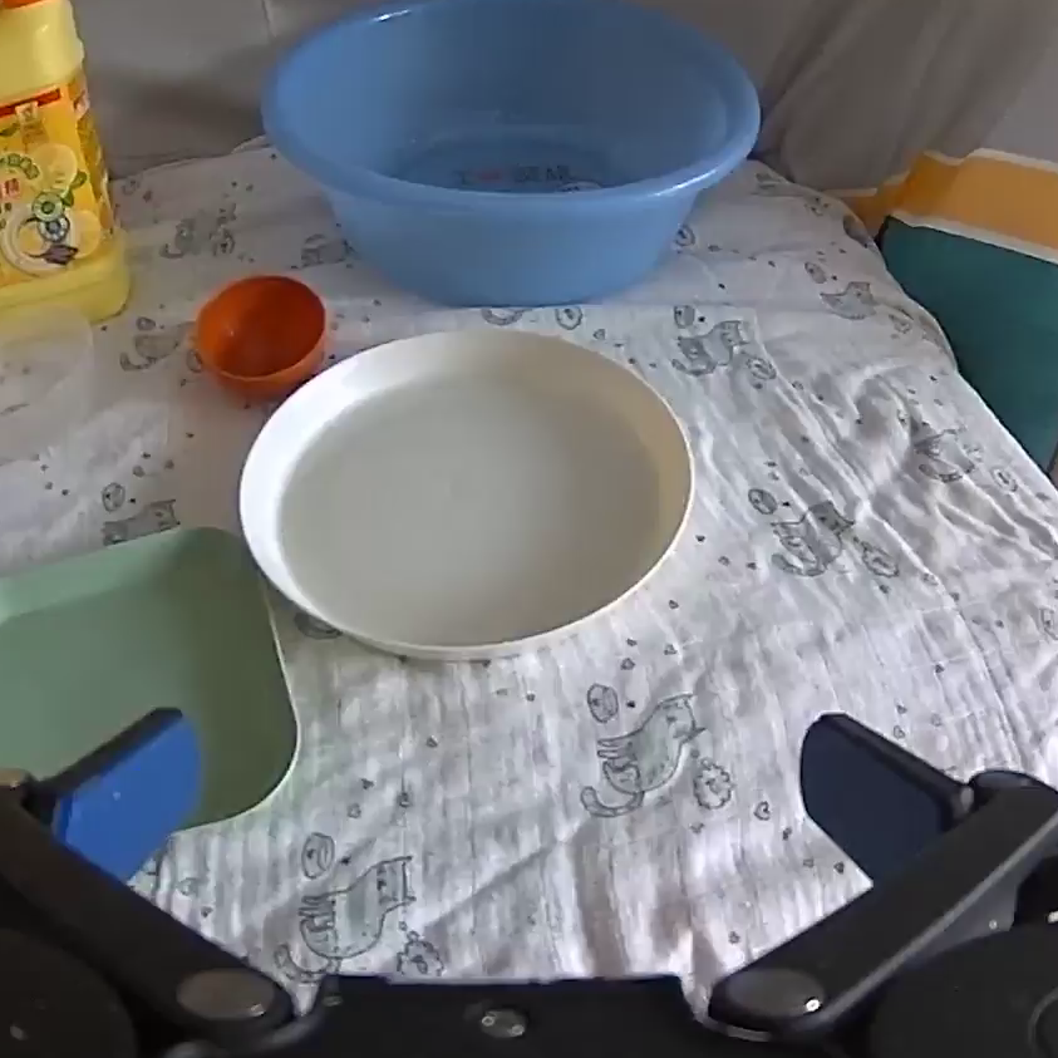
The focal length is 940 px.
### I need the width of the large white plate at (x=464, y=490). Give it in cm. Return JSON.
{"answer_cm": 18.9}

### In this picture, how far from the camera is the orange bowl at (x=262, y=331), in cm? Return JSON.
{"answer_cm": 46.2}

### What's the straight distance from the large white plate at (x=464, y=490) over to the orange bowl at (x=262, y=331), in cm? Return JSON.
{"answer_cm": 14.5}

